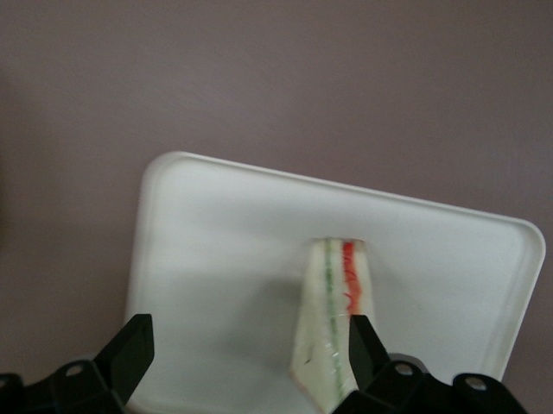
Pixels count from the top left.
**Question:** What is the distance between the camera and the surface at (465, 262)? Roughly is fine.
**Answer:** 32 centimeters

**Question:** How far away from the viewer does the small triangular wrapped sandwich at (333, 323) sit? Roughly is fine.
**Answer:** 26 centimeters

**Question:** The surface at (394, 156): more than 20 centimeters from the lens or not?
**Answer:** Yes

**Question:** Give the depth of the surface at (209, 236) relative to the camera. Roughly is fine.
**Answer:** 31 centimeters

